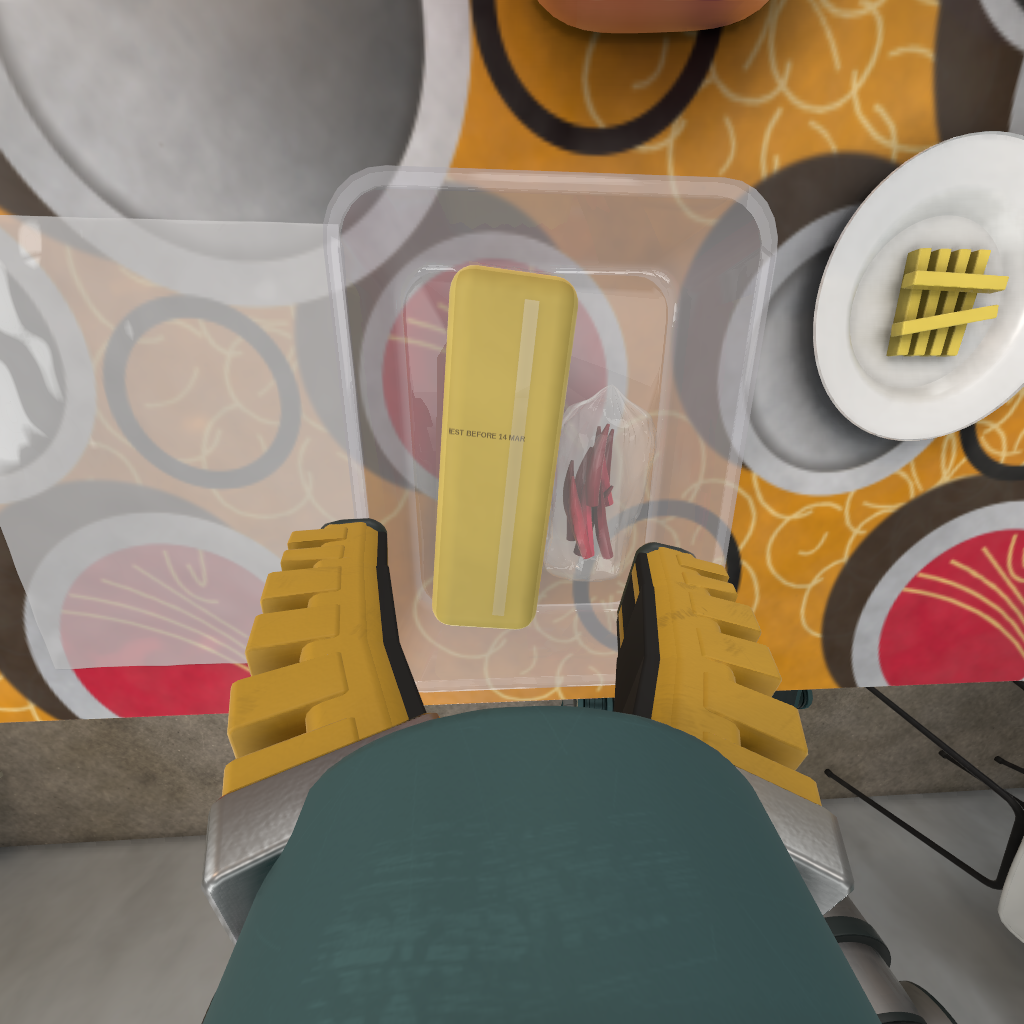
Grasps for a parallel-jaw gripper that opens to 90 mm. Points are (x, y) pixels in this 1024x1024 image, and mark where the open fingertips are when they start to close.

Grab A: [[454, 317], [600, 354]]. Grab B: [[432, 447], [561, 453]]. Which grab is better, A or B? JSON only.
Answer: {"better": "B", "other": "off_balance"}

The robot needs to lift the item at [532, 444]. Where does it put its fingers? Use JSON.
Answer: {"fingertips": [[425, 455], [566, 469]]}

